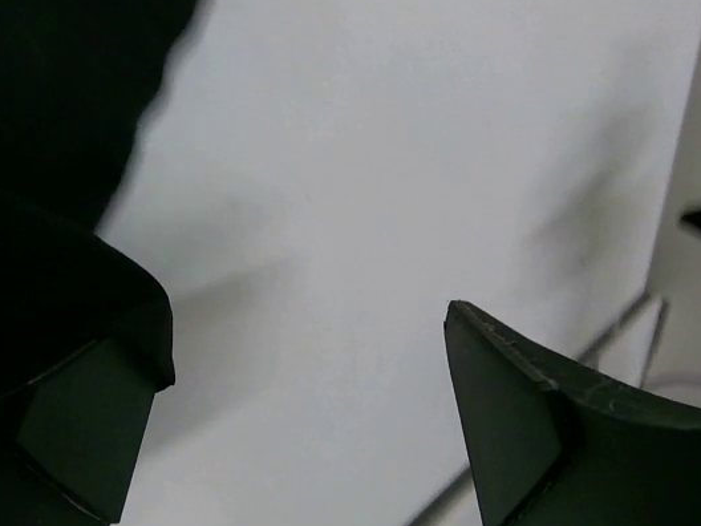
the clothing located at 28,88 range from camera (metres) ... 0.136
the spot at 102,31 observed depth (metres) ... 0.145
sensor-to-spot at 61,431 distance (metres) ... 0.089
real distance the spot at 515,8 to the clothing located at 28,88 (metres) ... 0.263
the spot at 598,31 to the spot at 483,1 depth separation (metres) ... 0.099
the spot at 700,360 distance from viewpoint (metres) ... 0.760
depth to the spot at 515,8 (metres) ... 0.298
